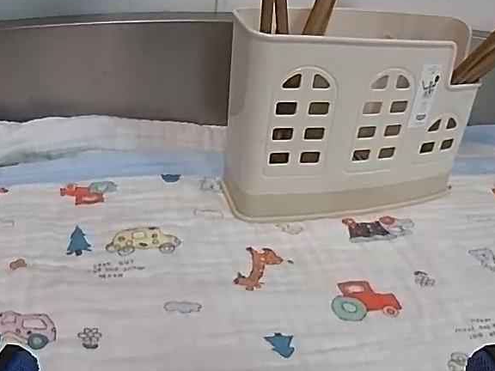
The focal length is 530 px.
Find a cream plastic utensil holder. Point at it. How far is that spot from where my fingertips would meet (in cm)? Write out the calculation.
Where the fingertips would meet: at (251, 338), depth: about 13.1 cm
Cream plastic utensil holder: at (353, 119), depth: about 35.7 cm
Ahead = object depth - fingertip depth = 35.7 - 13.1 = 22.6 cm
Right of the fingertips: about 7.0 cm
Down from the fingertips: about -9.1 cm
Distance = sqrt(ahead^2 + right^2 + down^2) = sqrt(22.6^2 + 7.0^2 + (-9.1)^2) = 25.3 cm
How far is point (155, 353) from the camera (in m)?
0.281
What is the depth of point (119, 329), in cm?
29.3
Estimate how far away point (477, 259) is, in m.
0.371
